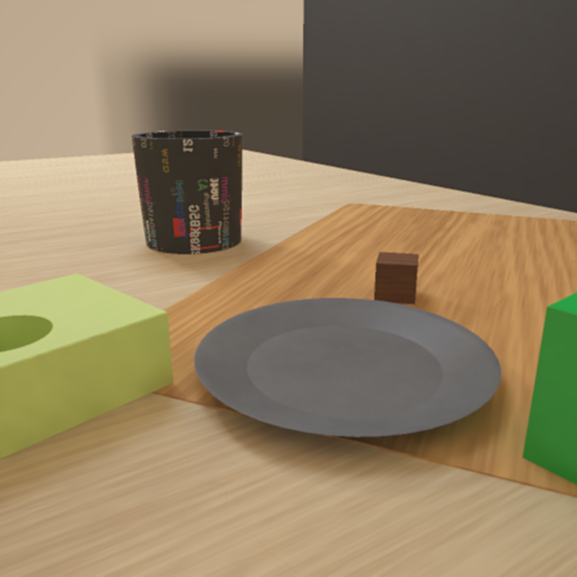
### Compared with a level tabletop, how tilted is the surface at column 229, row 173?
approx. 88°

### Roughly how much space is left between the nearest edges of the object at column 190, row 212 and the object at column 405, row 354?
approx. 14 centimetres

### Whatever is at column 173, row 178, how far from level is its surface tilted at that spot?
approx. 88°

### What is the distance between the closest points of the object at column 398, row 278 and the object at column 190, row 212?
approx. 14 centimetres

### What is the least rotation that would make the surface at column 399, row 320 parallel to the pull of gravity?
approx. 72°

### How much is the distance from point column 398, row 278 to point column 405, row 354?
approx. 7 centimetres

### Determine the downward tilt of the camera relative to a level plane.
approx. 20°

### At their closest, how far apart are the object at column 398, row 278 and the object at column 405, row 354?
approx. 2 centimetres

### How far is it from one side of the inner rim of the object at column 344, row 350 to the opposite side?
approx. 13 centimetres

